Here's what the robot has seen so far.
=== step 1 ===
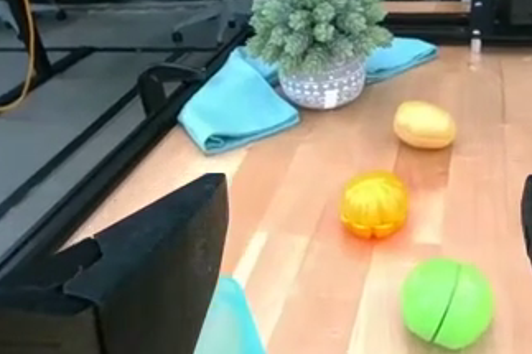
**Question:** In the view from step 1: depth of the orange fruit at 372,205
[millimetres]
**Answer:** ~377mm.

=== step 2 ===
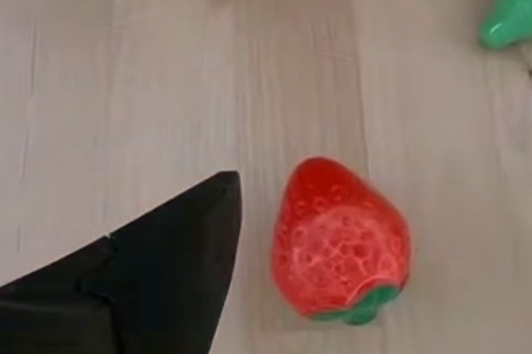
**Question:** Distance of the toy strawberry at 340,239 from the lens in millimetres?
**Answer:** ~145mm.

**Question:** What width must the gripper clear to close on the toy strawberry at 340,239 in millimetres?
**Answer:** ~39mm.

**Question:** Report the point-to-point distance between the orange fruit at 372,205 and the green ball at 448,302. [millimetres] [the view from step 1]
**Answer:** ~102mm.

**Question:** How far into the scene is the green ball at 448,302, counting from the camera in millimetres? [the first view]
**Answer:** ~288mm.

